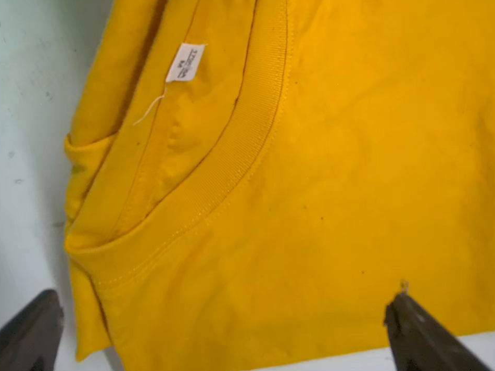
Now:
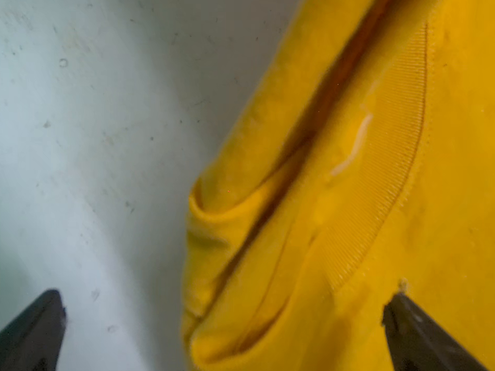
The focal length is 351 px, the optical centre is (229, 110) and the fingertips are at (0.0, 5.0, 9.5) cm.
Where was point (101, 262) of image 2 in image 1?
[20, 132]
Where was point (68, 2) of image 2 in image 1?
out of view
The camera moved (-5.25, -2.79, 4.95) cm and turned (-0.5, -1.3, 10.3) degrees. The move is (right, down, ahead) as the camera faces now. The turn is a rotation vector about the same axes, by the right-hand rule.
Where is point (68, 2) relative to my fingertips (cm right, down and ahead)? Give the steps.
In image 1: out of view, so can't triangulate
Depth by eye ≈ 14.6 cm
Right of the camera ≈ -6.7 cm
Down from the camera ≈ -4.2 cm
Offset = (right, down, depth) − fingertips = (-6.7, -4.2, 14.6) − (0.0, 5.0, 9.5) = (-6.7, -9.2, 5.1) cm
If I closed now, would that point be between the fingertips? no
